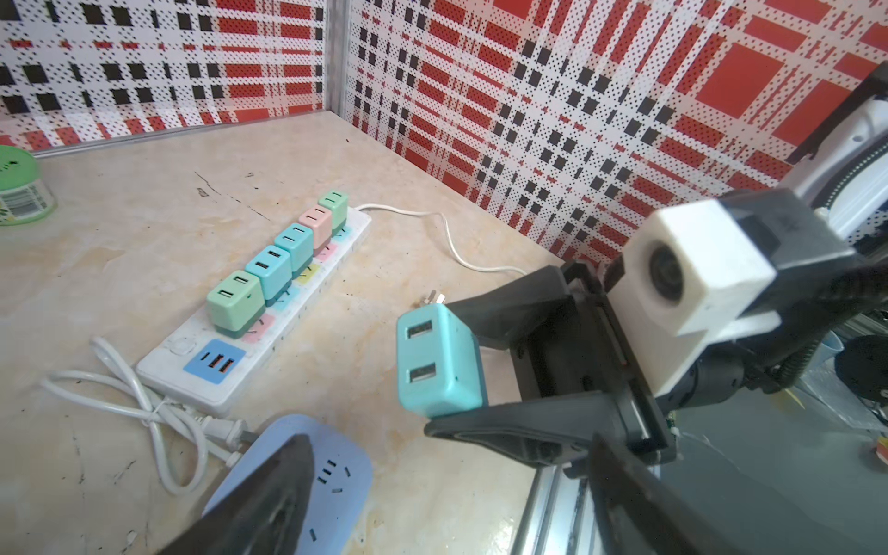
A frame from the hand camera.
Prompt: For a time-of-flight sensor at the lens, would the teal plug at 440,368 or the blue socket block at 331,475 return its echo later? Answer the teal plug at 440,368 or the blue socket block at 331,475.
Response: the blue socket block

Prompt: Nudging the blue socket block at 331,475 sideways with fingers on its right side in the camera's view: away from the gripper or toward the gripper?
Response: away from the gripper

